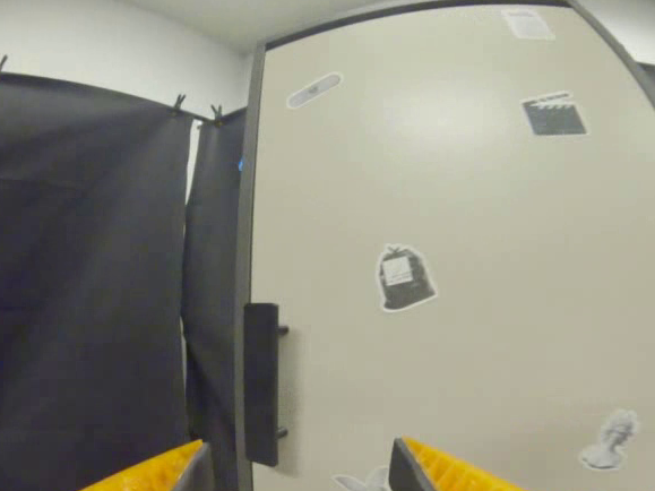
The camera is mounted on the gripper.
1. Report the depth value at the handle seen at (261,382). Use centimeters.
~26.6 centimeters
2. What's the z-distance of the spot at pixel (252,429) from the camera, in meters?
~0.262 meters
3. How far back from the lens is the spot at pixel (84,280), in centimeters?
~85.7 centimeters
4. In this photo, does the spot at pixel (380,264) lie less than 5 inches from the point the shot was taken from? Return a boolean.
false
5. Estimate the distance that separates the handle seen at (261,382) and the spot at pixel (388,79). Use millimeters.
~322 millimeters
